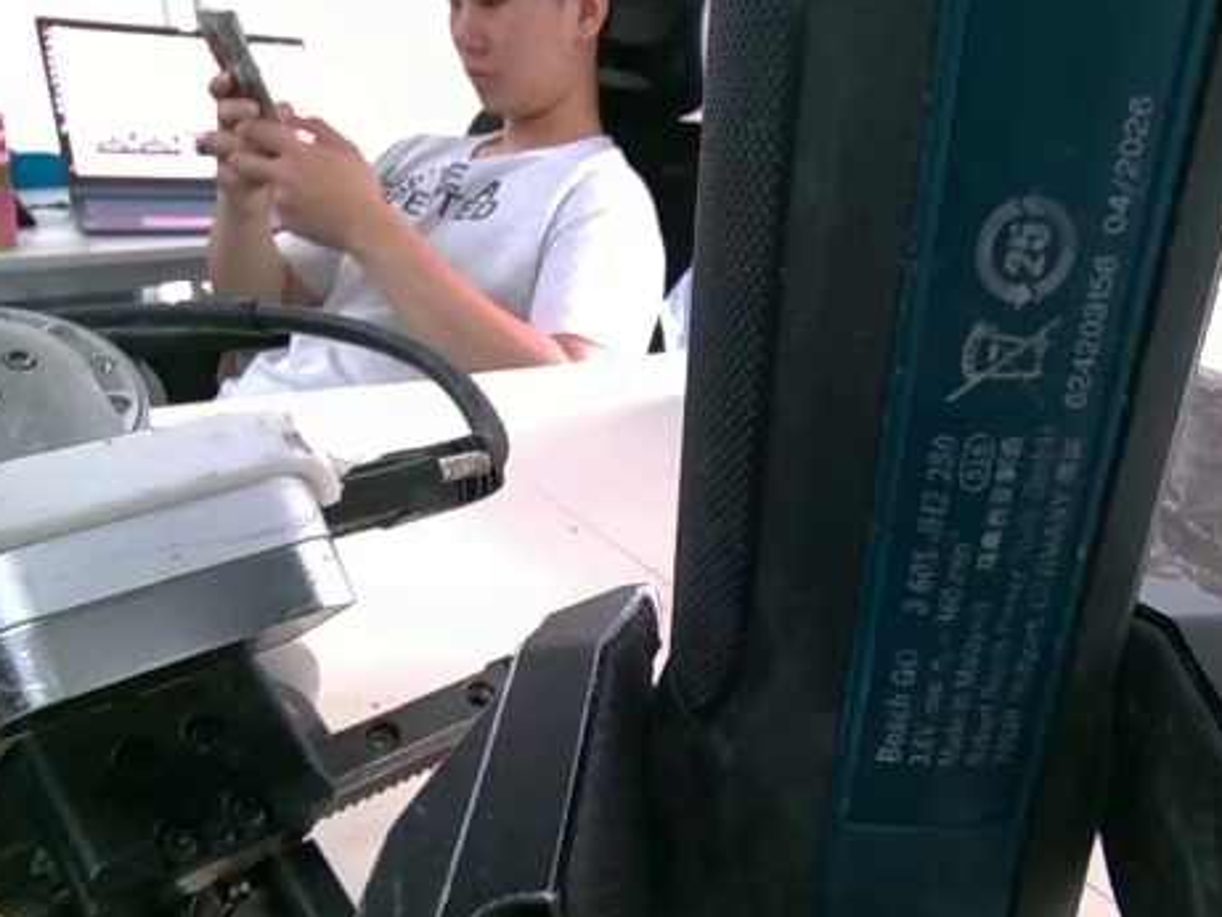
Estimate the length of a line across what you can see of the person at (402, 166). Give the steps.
True span: about 35.2 cm
Opposite edges: (217, 186), (613, 145)
Apparent span = sqrt((613 - 217)^2 + (186 - 145)^2) = 398 px
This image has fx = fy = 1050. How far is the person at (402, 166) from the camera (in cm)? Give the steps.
Depth = focal length * true span / apparent span = 1050 * 35.2 / 398 = 92.9 cm
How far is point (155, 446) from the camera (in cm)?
12.8
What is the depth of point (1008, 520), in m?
0.06
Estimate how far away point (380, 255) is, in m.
0.85
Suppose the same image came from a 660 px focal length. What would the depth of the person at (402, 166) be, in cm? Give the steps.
Depth = focal length * true span / apparent span = 660 * 35.2 / 398 = 58.4 cm
